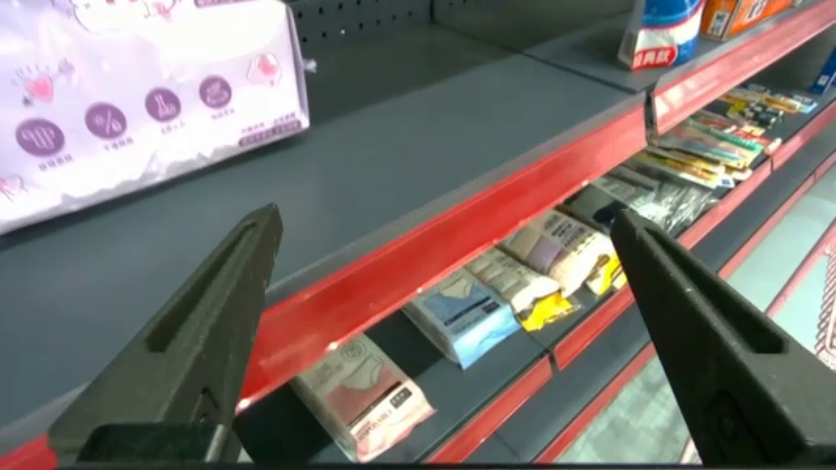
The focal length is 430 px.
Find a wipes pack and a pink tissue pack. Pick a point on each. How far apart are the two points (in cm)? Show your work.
Wipes pack: at (662, 28), depth ≈ 39.8 cm
Pink tissue pack: at (367, 402), depth ≈ 57.3 cm
Difference in the image plane ≈ 51.2 cm
Depth difference = 57.3 − 39.8 = 17.5 cm
Total distance = √(difference in the image plane² + depth difference²) = √(51.2² + 17.5²) = 54.1 cm
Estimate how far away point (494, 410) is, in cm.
63.3
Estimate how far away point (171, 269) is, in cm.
23.7
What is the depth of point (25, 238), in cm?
26.1
